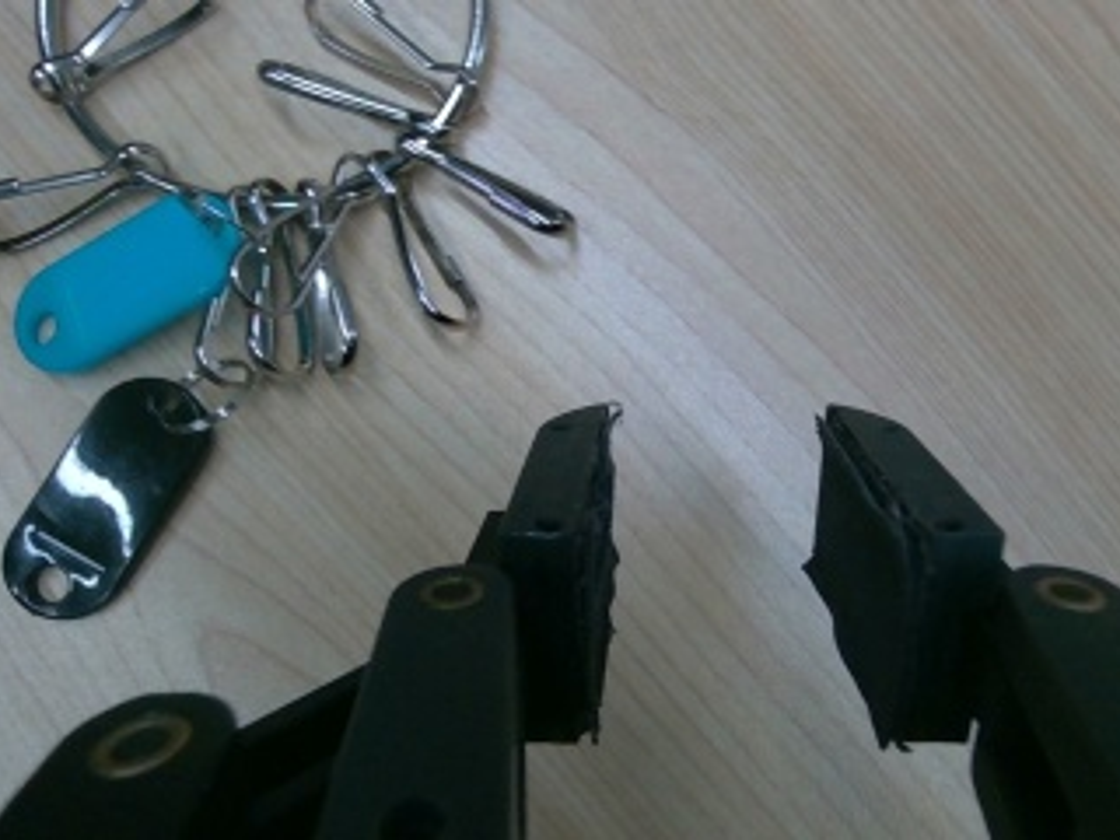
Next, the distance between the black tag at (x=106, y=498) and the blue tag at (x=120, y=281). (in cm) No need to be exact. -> 4 cm.
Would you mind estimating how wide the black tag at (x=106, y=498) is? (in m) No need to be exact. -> 0.02 m.
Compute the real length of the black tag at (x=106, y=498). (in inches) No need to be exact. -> 2 in.
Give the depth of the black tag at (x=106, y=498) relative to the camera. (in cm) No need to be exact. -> 14 cm.
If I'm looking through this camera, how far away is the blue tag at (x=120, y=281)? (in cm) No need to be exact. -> 14 cm.
